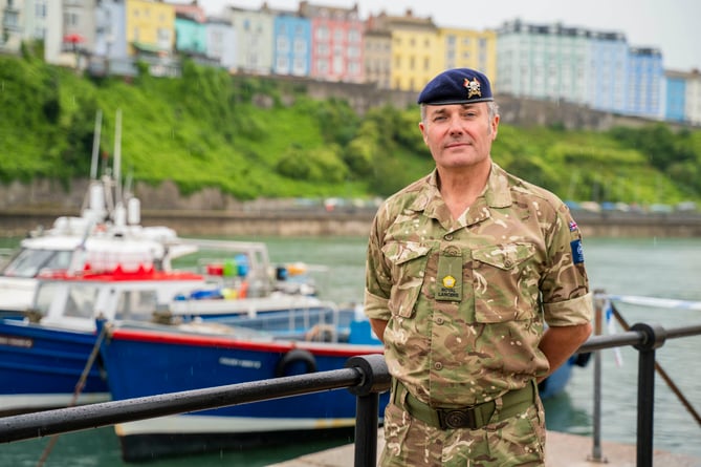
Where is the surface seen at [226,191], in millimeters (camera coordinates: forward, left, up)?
(71875, 9041, 3065)

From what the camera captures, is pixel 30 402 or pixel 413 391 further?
pixel 30 402

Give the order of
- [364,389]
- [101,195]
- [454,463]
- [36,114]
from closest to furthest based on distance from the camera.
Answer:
[454,463] → [364,389] → [101,195] → [36,114]

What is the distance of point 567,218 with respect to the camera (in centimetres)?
252

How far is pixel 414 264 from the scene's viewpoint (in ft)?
8.12

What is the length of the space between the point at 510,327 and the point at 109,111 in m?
77.1

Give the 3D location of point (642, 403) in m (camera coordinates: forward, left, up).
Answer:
(4.18, -1.24, -0.72)

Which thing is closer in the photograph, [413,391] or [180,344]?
[413,391]

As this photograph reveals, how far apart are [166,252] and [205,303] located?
1.97 metres

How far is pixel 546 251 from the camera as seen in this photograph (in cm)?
247

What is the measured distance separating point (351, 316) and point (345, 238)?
184ft

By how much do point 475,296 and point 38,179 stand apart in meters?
62.8

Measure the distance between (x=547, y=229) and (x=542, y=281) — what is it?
0.14 metres

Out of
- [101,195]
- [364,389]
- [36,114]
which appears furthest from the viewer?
[36,114]

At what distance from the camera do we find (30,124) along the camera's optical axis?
6756cm

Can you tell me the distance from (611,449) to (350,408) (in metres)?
5.81

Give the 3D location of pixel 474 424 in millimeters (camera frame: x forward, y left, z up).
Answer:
(2420, -304, -470)

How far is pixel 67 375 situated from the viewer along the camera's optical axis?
12461 mm

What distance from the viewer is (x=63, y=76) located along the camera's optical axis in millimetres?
76750

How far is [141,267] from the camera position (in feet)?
43.4

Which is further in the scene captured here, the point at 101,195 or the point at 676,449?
the point at 101,195

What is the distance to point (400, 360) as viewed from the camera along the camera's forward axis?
2512 mm

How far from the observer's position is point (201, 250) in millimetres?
47406
